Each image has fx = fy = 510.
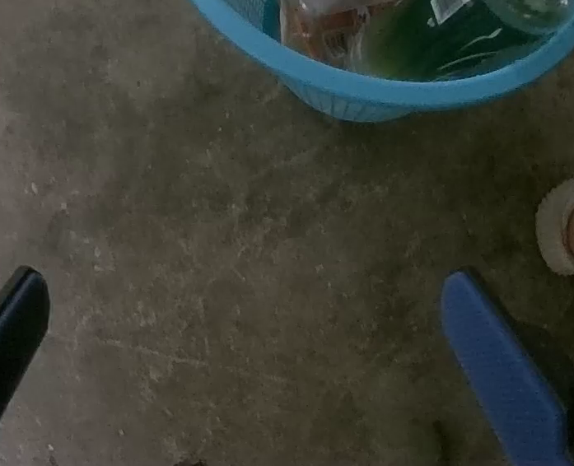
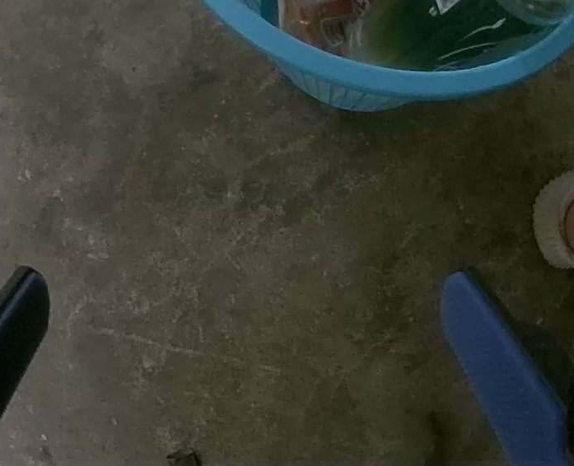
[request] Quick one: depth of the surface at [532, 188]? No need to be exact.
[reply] around 42 cm
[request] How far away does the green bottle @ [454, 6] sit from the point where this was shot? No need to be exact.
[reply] around 23 cm
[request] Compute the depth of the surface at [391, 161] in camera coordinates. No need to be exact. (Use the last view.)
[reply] around 43 cm
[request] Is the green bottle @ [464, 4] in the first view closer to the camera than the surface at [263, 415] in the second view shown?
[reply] yes
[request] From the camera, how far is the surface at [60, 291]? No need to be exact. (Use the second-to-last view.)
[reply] around 44 cm
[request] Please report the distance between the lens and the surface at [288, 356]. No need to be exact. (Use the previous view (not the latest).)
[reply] around 43 cm
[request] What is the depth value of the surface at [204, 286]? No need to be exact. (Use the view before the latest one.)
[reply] around 44 cm
